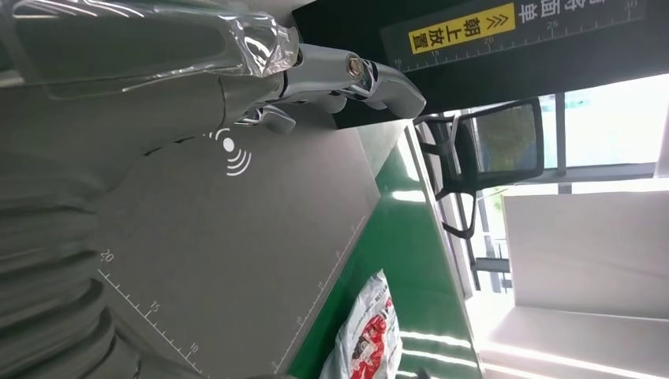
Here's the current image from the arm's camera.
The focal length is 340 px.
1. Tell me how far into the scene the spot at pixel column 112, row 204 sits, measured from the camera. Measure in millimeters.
197 millimetres
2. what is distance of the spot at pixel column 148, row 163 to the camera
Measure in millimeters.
219 millimetres
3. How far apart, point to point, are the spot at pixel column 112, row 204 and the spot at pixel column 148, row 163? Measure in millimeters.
35 millimetres
